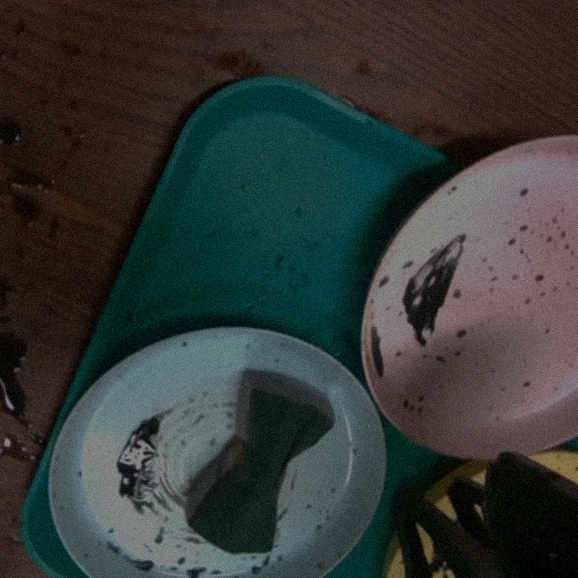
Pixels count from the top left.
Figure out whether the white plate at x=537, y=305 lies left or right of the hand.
right
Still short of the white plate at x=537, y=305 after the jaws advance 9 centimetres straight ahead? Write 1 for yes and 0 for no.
1
